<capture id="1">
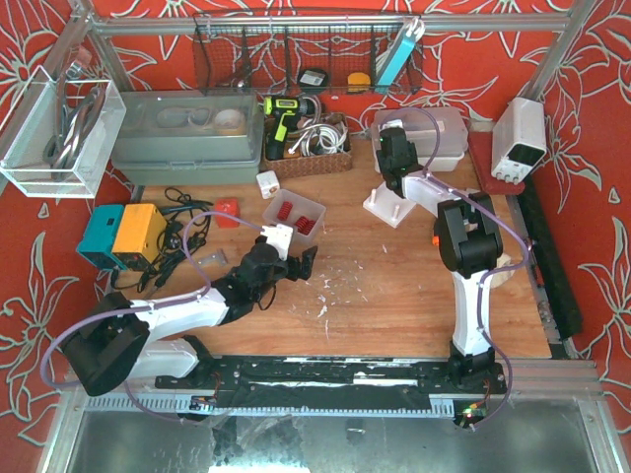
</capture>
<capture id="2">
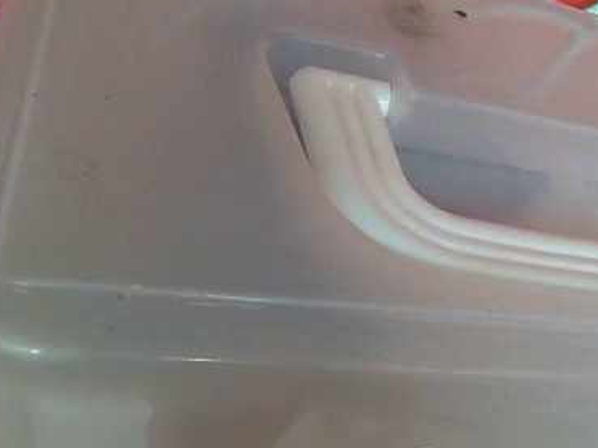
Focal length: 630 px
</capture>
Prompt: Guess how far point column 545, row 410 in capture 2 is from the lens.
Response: 10.5 cm

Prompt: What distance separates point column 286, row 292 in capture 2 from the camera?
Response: 8.9 cm

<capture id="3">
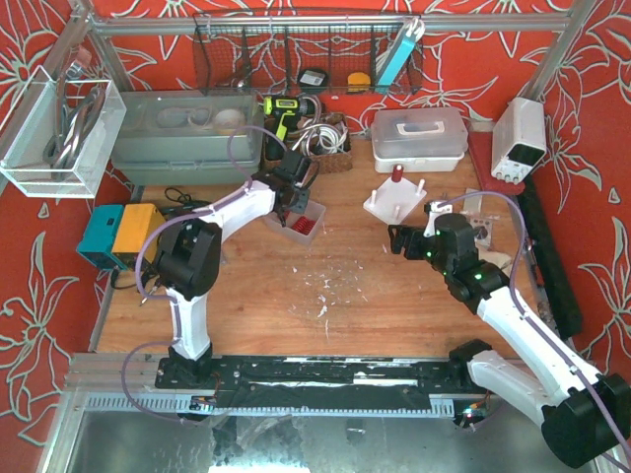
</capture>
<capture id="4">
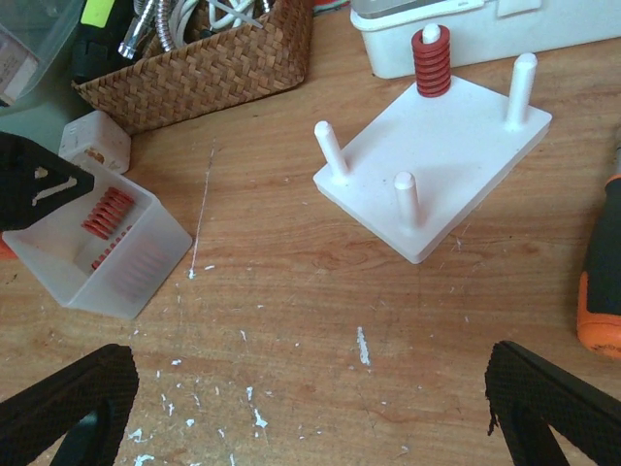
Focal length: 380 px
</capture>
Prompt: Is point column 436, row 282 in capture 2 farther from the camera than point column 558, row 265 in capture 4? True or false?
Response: False

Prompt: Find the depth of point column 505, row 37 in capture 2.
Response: 16.2 cm

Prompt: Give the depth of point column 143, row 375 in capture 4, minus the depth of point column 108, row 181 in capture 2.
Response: 22.2 cm

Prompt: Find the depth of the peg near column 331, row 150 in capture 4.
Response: 29.5 cm

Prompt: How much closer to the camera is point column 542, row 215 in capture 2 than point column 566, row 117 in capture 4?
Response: 16.3 cm

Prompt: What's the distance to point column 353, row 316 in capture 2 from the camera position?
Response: 9.1 cm

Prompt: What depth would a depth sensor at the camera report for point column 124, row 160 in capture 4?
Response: 44.6 cm

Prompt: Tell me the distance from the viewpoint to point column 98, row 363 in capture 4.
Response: 8.1 cm

